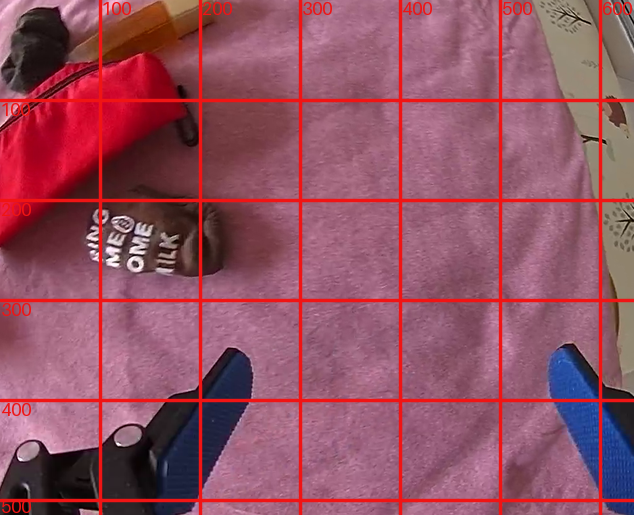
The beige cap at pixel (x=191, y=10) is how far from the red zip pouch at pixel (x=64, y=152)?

About 13.8 cm

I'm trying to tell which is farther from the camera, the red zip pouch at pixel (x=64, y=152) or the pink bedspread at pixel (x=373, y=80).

The pink bedspread

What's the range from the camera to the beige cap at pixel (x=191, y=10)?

About 24.9 cm

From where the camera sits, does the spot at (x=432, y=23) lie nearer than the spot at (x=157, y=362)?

Nope

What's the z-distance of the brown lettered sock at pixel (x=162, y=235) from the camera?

About 22.5 cm

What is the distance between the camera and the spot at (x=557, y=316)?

About 27.4 cm

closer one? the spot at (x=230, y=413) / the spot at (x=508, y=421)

The spot at (x=230, y=413)

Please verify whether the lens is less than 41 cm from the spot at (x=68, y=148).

Yep

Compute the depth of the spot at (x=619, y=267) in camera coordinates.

About 89.3 cm

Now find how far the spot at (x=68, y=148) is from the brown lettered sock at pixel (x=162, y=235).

About 8.2 cm

